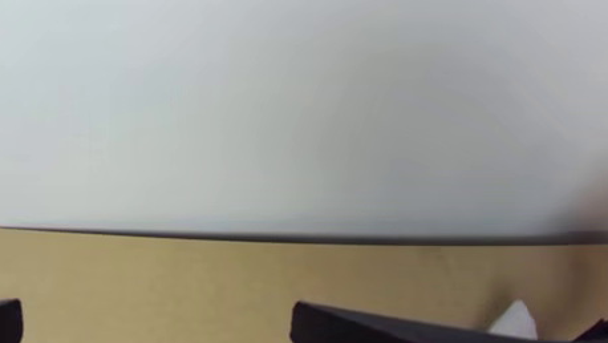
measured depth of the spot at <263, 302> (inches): 19.2
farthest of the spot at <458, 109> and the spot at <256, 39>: spot at <458, 109>
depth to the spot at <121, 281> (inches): 17.9
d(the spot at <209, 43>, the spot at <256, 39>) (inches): 1.6
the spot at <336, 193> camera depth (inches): 21.1
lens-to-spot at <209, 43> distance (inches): 14.2
